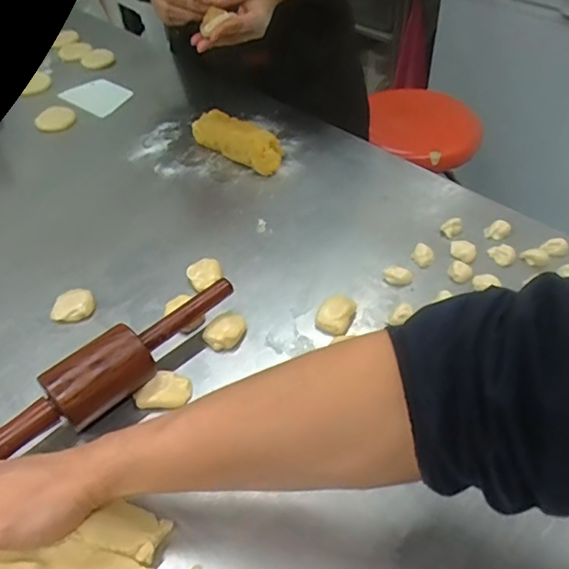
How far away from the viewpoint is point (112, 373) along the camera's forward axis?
18.68 inches

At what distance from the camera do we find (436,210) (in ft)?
2.343

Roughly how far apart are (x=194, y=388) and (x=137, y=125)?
60.4 centimetres

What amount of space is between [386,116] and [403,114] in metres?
0.054

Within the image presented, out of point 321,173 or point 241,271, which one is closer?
point 241,271

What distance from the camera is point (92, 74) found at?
41.84 inches

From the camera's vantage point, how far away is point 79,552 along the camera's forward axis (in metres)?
0.391

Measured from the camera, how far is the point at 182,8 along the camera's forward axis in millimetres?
700

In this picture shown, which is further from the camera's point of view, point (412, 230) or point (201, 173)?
point (201, 173)

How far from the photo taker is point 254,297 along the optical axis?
0.607 meters

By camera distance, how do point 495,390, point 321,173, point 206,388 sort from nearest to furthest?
point 495,390 < point 206,388 < point 321,173

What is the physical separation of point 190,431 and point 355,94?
89.1 cm

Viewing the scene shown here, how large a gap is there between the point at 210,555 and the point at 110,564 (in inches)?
2.99

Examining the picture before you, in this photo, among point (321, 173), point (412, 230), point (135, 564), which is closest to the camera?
point (135, 564)

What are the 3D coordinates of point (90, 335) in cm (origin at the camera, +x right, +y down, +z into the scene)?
(-21.1, 5.6, 58.0)

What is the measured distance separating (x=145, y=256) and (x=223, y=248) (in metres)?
0.097

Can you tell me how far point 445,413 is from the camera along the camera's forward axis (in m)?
0.276

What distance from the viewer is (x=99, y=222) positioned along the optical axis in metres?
0.699

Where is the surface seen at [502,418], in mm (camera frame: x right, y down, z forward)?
(107, 65, 260)

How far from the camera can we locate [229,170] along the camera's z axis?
0.786m

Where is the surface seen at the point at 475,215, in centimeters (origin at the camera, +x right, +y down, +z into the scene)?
(25.2, -9.1, 70.1)

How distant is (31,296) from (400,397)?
18.53 inches

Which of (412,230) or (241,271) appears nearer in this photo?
(241,271)
